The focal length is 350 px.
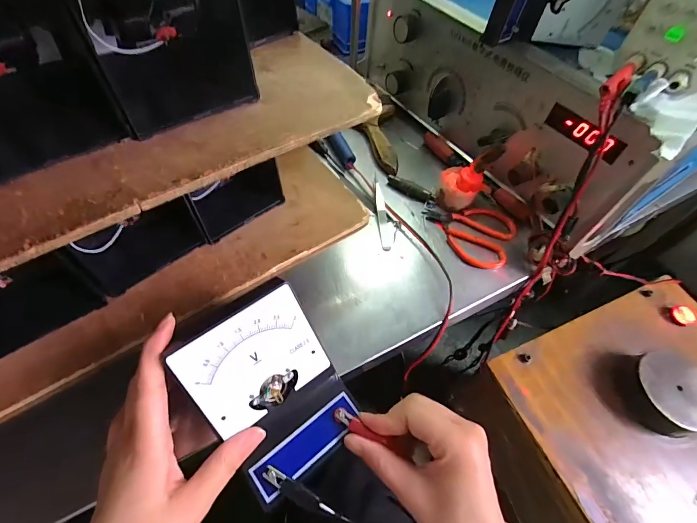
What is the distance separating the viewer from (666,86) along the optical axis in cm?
28.9

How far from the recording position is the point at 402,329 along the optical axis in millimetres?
337

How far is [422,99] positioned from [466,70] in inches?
3.53

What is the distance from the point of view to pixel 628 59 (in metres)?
0.307

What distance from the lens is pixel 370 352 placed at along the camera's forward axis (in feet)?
1.077

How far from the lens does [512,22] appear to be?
0.334 m

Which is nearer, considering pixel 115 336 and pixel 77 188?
pixel 77 188

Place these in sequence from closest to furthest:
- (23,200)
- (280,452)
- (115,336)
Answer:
(23,200), (280,452), (115,336)

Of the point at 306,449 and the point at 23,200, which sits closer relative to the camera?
the point at 23,200

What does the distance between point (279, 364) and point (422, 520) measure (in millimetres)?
140

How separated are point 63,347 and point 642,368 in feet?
2.005

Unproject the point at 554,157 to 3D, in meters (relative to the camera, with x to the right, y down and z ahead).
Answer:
(0.228, -0.115, 0.379)

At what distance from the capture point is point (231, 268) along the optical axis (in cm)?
35.7

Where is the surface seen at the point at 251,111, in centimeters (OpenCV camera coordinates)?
(-7.7, -12.0, 27.6)

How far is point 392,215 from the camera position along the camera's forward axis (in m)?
0.418

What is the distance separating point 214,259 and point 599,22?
0.470 meters

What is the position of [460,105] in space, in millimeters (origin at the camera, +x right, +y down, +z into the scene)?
(148, -207, 453)

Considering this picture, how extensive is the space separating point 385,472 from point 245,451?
10.0 centimetres

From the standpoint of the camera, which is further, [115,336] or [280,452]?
[115,336]

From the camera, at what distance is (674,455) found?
0.395m

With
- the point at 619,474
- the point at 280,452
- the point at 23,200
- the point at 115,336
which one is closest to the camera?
the point at 23,200

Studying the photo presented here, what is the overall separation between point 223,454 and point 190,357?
0.072 m

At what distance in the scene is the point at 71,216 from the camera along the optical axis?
0.684ft
